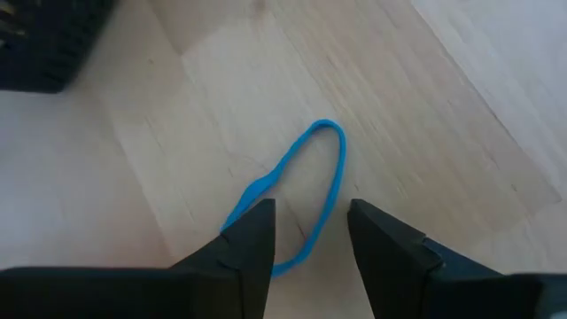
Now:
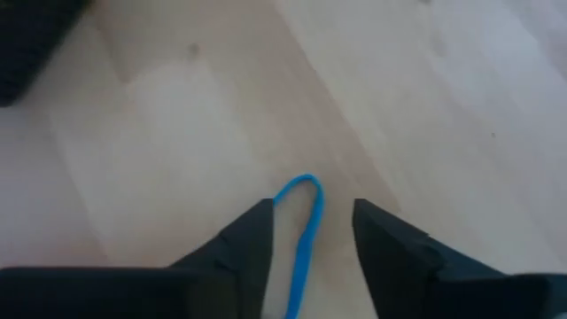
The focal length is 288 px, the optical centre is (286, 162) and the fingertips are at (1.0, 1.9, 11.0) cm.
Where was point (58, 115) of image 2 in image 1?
[111, 97]
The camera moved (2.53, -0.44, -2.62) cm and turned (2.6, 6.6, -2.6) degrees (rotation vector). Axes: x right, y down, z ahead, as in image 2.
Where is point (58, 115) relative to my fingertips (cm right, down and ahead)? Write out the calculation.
In image 1: (111, 97)
Lens distortion: small
Without the rotation = (111, 97) rotated by (-2.6, -6.6, 2.6) degrees = (67, 97)
Shift in y = 97 - 115 = -18 px
Pixels from centre = 97 - 162 = -65 px
Depth = (focal length * move down - pixels from centre * move ahead) / shift = (288 * (-0.44) - (-65) * (-2.62)) / (-18) = (-126.72 - 170.3) / (-18) = -297.02 / (-18) = 16.5 cm
Right of the camera ≈ -13.3 cm
Down from the camera ≈ -2.7 cm
From the fingertips = (right, down, depth) - fingertips = (-13.3, -2.7, 16.5) - (1.0, 1.9, 11.0) = (-14.3, -4.6, 5.5) cm
Between the fingers? no
